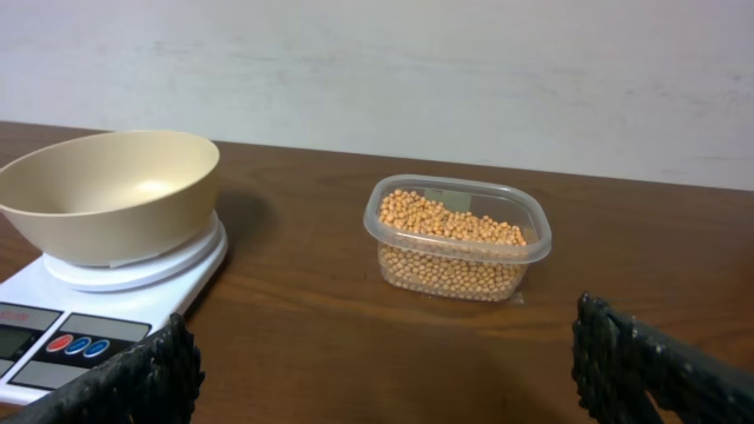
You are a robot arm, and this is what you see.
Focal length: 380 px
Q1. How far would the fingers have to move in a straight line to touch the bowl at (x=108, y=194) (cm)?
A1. 39.2 cm

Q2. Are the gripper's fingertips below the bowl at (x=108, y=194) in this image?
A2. Yes

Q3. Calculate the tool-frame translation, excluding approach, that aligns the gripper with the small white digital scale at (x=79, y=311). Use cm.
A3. Left by 22.4 cm, down by 11.8 cm

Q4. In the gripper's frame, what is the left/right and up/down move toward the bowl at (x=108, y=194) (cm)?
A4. Left by 26.7 cm, down by 7.3 cm

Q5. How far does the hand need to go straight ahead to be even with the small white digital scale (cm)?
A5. 15.5 cm

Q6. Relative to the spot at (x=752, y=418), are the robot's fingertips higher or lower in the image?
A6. Higher

